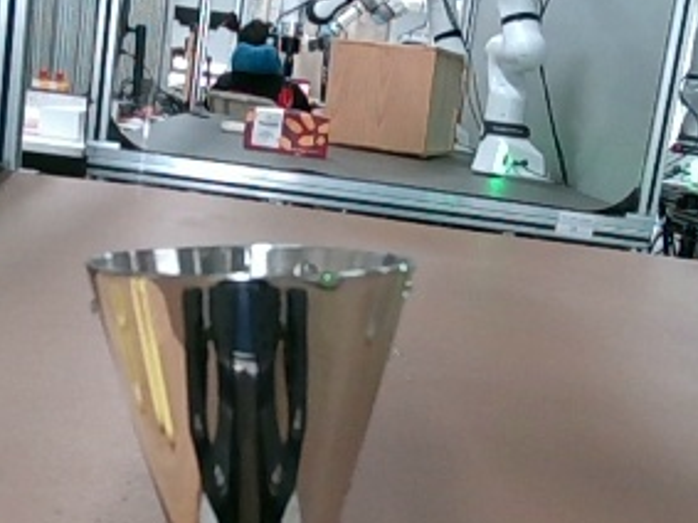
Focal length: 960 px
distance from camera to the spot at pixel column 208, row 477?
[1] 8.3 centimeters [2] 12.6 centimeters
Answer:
[2]
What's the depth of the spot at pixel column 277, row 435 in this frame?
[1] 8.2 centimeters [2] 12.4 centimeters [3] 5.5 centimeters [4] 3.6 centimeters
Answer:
[2]
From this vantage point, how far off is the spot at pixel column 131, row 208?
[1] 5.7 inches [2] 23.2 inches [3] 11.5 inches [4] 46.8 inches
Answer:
[4]
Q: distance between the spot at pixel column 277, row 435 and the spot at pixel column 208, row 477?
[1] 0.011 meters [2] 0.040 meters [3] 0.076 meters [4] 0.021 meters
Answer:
[1]
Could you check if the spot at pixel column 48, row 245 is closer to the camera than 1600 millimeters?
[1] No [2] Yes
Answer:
[2]
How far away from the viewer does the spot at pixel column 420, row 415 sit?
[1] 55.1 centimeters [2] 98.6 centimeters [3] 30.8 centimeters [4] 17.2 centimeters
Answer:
[1]
